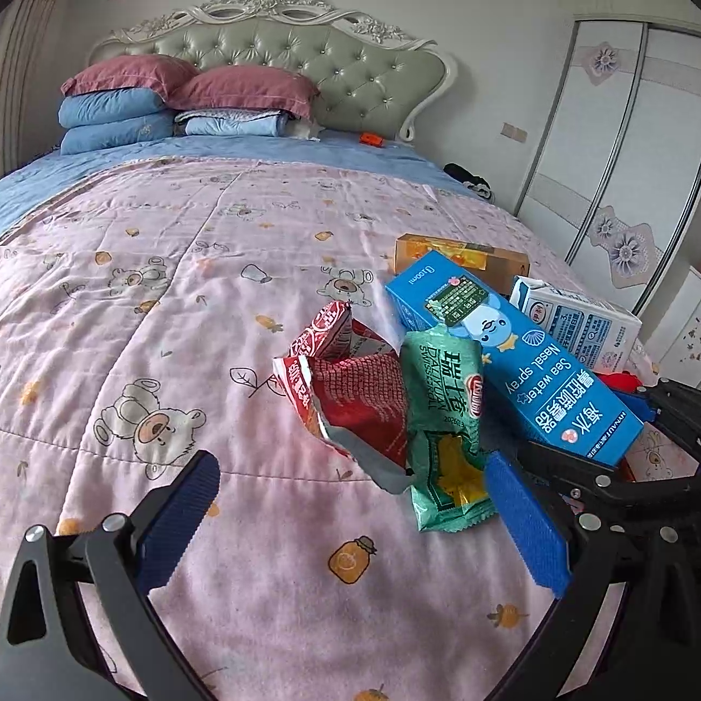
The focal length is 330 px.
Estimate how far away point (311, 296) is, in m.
0.249
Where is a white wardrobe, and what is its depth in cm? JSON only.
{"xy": [612, 186], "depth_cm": 115.4}
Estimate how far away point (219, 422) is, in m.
0.152
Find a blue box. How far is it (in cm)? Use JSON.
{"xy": [561, 407], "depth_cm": 13.9}
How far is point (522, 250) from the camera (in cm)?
49.2
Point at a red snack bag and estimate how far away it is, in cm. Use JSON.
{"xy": [339, 376], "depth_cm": 12.3}
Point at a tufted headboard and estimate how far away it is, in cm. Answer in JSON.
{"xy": [376, 76], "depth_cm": 125.2}
